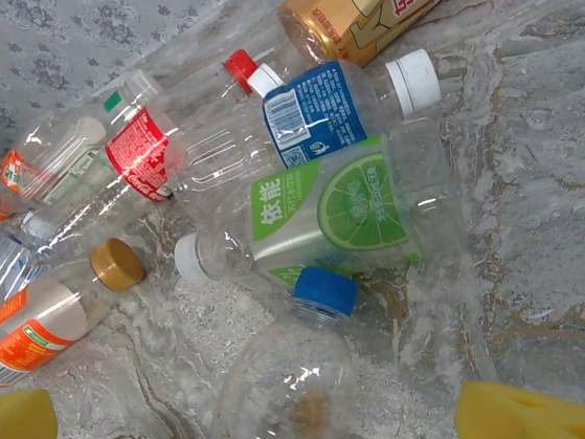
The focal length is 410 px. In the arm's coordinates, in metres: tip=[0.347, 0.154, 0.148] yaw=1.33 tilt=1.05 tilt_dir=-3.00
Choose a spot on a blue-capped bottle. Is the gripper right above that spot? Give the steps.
Blue-capped bottle: pixel (282, 408)
Where the gripper would land: (406, 436)
Error right in the picture ≈ -0.037 m
Error up in the picture ≈ 0.011 m
Picture right, in the arm's axes = (cos(yaw), sin(yaw)) = (cos(1.33), sin(1.33)) = (0.238, 0.971)
Picture up, in the arm's axes = (-sin(yaw), cos(yaw)) = (-0.971, 0.238)
Move = error right × picture right + error up × picture up = -0.037 × (0.238, 0.971) + 0.011 × (-0.971, 0.238) = (-0.019, -0.033) m
Goal = tip + move = (0.347, 0.154) + (-0.019, -0.033) = (0.328, 0.121) m
Length of the move = √((-0.019)² + (-0.033)²) = 0.038 m
Lined up (within 0.02 m)? 0.038 ≥ 0.02, so no
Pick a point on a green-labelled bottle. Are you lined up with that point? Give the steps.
Green-labelled bottle: pixel (344, 207)
Where the gripper would land: (406, 436)
Error right in the picture ≈ 0.005 m (as if seen from straight overhead; perspective puts the point's pixel left of the landing spot)
Error up in the picture ≈ 0.093 m
Picture right, in the arm's axes = (cos(yaw), sin(yaw)) = (cos(1.33), sin(1.33)) = (0.238, 0.971)
Picture up, in the arm's axes = (-sin(yaw), cos(yaw)) = (-0.971, 0.238)
Move = error right × picture right + error up × picture up = 0.005 × (0.238, 0.971) + 0.093 × (-0.971, 0.238) = (-0.089, 0.027) m
Goal = tip + move = (0.347, 0.154) + (-0.089, 0.027) = (0.258, 0.181) m
Length of the move = √((-0.089)² + 0.027²) = 0.093 m
Lined up (within 0.02 m)? 0.093 ≥ 0.02, so no
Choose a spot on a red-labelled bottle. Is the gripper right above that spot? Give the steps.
Red-labelled bottle: pixel (138, 152)
Where the gripper would land: (406, 436)
Error right in the picture ≈ -0.138 m
Error up in the picture ≈ 0.193 m
Picture right, in the arm's axes = (cos(yaw), sin(yaw)) = (cos(1.33), sin(1.33)) = (0.238, 0.971)
Picture up, in the arm's axes = (-sin(yaw), cos(yaw)) = (-0.971, 0.238)
Move = error right × picture right + error up × picture up = -0.138 × (0.238, 0.971) + 0.193 × (-0.971, 0.238) = (-0.220, -0.088) m
Goal = tip + move = (0.347, 0.154) + (-0.220, -0.088) = (0.127, 0.066) m
Length of the move = √((-0.220)² + (-0.088)²) = 0.237 m
Lined up (within 0.02 m)? 0.237 ≥ 0.02, so no
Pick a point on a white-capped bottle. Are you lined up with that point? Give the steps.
White-capped bottle: pixel (329, 103)
Where the gripper would land: (406, 436)
Error right in the picture ≈ 0.008 m (as if seen from straight overhead; perspective puts the point's pixel left of the landing spot)
Error up in the picture ≈ 0.153 m
Picture right, in the arm's axes = (cos(yaw), sin(yaw)) = (cos(1.33), sin(1.33)) = (0.238, 0.971)
Picture up, in the arm's axes = (-sin(yaw), cos(yaw)) = (-0.971, 0.238)
Move = error right × picture right + error up × picture up = 0.008 × (0.238, 0.971) + 0.153 × (-0.971, 0.238) = (-0.147, 0.044) m
Goal = tip + move = (0.347, 0.154) + (-0.147, 0.044) = (0.200, 0.198) m
Length of the move = √((-0.147)² + 0.044²) = 0.153 m
Lined up (within 0.02 m)? 0.153 ≥ 0.02, so no
